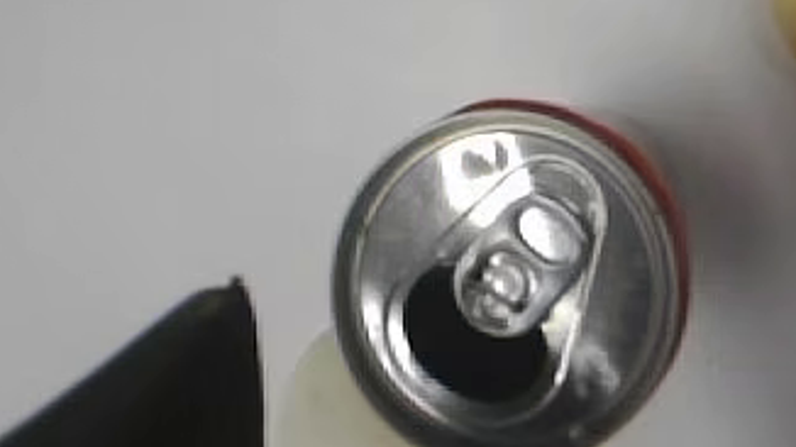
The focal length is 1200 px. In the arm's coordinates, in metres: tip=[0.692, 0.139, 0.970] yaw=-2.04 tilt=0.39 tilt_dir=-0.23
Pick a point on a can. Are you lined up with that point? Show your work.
Can: pixel (511, 255)
Spot straight below the gripper: (626, 269)
Error right in the picture ≈ -0.017 m
Error up in the picture ≈ 0.001 m
Picture right, in the arm's axes = (cos(yaw), sin(yaw)) = (cos(-2.04), sin(-2.04)) = (-0.452, -0.892)
Picture up, in the arm's axes = (-sin(yaw), cos(yaw)) = (0.892, -0.452)
Move = error right × picture right + error up × picture up = -0.017 × (-0.452, -0.892) + 0.001 × (0.892, -0.452) = (0.009, 0.015) m
Goal = tip + move = (0.692, 0.139) + (0.009, 0.015) = (0.701, 0.154) m
Length of the move = √(0.009² + 0.015²) = 0.017 m
Lined up (within 0.02 m)? 0.017 < 0.02, so yes
